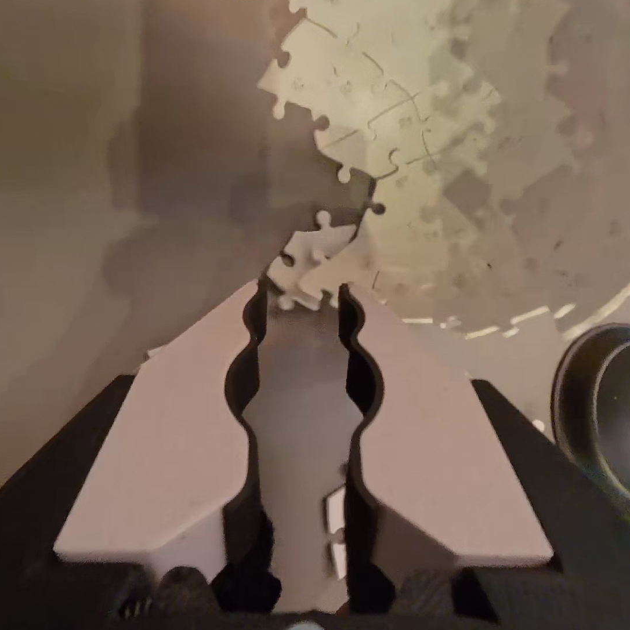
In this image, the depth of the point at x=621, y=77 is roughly 0.14 m.
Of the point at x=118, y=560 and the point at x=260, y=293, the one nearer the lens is the point at x=118, y=560.
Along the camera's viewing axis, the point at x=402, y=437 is 0.08 m out.
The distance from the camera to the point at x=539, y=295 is 0.15 m.
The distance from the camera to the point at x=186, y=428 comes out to 0.08 m.
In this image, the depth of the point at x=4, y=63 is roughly 0.17 m.
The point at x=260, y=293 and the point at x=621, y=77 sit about 0.12 m from each other.
